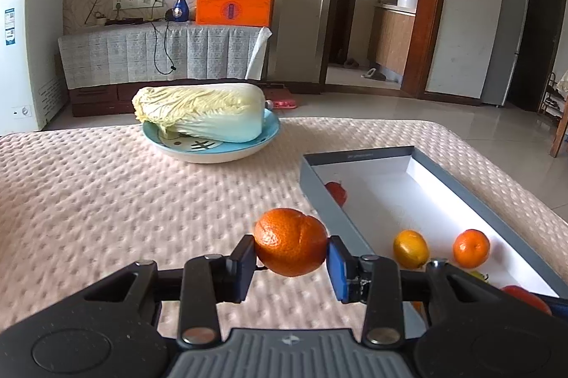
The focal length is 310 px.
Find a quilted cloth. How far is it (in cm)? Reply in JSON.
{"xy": [57, 210], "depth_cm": 28.1}
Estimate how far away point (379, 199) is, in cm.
37.1
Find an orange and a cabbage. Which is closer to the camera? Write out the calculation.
Orange: pixel (291, 240), depth ≈ 13.8 cm
Cabbage: pixel (226, 112), depth ≈ 40.9 cm
Compare the depths: 13.8 < 40.9
Closer to the camera: orange
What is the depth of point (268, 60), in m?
2.098
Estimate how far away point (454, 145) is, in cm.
55.7
